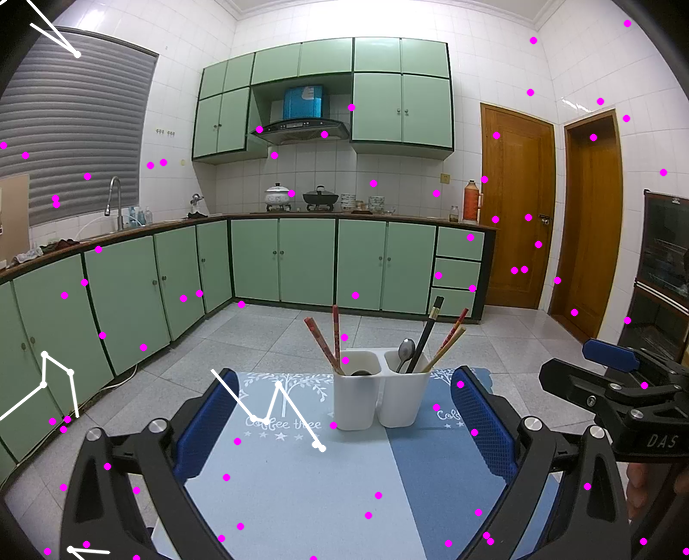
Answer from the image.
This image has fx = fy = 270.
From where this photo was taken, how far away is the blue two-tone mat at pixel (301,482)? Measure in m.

0.29 m.

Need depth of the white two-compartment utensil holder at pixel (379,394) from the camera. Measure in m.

0.40 m.

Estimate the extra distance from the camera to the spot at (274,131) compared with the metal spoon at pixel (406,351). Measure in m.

1.39 m.

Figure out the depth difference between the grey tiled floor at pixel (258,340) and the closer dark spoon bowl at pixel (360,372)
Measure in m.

1.30 m.

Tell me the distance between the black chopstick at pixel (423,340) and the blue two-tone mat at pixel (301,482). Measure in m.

0.29 m.

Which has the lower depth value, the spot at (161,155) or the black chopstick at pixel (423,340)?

The black chopstick at pixel (423,340).

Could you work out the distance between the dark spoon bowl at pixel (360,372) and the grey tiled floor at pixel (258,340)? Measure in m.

1.44 m.

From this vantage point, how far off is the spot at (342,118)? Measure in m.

2.09 m.

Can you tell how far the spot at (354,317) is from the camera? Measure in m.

2.06 m.

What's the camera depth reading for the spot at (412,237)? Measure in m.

1.83 m.

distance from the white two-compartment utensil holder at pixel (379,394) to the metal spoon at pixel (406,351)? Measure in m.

0.08 m.

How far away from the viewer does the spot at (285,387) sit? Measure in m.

0.49 m.

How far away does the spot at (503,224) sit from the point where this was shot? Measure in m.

2.15 m.

